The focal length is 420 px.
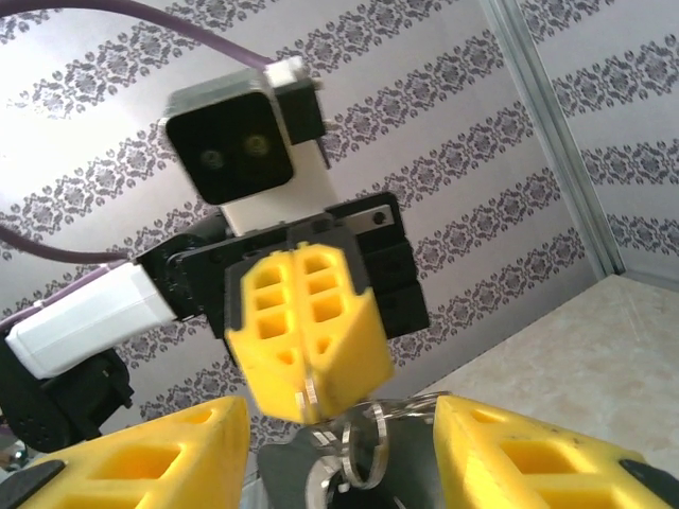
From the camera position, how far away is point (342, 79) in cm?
70.5

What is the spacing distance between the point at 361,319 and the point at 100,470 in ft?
0.269

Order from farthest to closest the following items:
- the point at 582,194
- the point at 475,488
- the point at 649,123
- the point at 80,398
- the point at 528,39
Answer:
the point at 582,194 → the point at 528,39 → the point at 649,123 → the point at 80,398 → the point at 475,488

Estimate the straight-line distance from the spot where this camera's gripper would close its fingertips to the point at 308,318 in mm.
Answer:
46

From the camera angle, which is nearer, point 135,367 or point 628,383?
point 628,383

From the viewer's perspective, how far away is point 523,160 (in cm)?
77.7

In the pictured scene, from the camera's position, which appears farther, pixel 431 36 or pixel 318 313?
pixel 431 36

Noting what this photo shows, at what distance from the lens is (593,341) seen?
654 millimetres

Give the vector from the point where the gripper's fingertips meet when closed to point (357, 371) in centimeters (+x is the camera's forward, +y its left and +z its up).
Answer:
(3.5, -0.5, 0.1)

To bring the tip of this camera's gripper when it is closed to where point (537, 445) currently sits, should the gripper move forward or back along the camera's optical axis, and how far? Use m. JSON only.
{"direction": "back", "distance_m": 0.023}

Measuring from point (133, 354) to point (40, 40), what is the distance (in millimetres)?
525

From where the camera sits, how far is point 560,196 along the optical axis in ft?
2.624

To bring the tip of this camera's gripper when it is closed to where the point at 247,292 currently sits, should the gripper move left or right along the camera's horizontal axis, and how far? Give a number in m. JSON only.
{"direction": "left", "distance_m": 0.034}

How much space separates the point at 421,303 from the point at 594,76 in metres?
0.633

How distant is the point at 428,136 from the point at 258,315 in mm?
675

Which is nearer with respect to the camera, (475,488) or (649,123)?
(475,488)

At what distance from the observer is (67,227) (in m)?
0.689

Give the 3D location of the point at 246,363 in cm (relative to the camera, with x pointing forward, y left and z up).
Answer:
(13.6, 3.0, -3.4)

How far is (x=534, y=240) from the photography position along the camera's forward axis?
81.0 centimetres

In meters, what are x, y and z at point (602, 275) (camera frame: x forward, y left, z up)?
(0.834, -0.529, -0.033)

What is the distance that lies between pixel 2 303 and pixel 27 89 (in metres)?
0.354

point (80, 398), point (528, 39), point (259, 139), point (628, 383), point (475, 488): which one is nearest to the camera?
point (475, 488)

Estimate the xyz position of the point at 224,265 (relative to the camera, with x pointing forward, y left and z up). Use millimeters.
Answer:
(184, 51, -3)

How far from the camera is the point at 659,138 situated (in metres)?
0.590

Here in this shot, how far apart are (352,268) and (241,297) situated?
0.041 m

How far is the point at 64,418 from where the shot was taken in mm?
378

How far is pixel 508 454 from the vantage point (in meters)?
0.070
